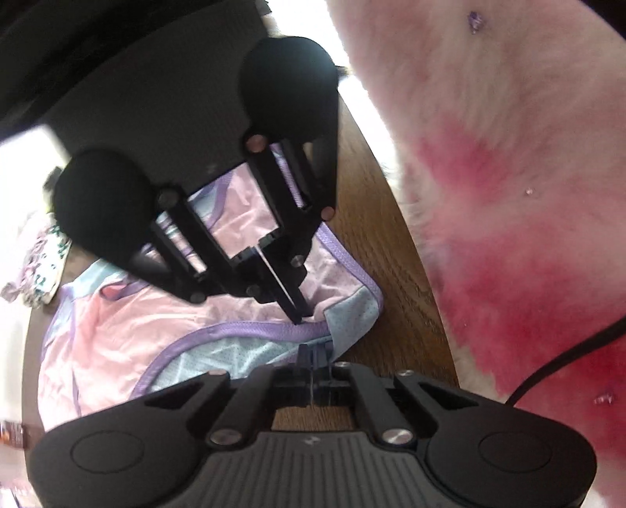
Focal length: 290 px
Estimate depth: the point at (294, 293). ~16.8 centimeters.
Compute the depth of the point at (389, 174) in camera coordinates. ~21.9 centimeters.
distance camera the point at (434, 397) ~8.4 centimeters.
what depth is the point at (191, 90) at ~7.8 centimeters.
please estimate depth for the point at (322, 55) ~9.0 centimeters.
Calculate the distance from the point at (133, 106) to the point at (322, 55). ~7.5 centimeters.
From the point at (389, 174), how far is the point at (191, 90)? ~17.7 centimeters.
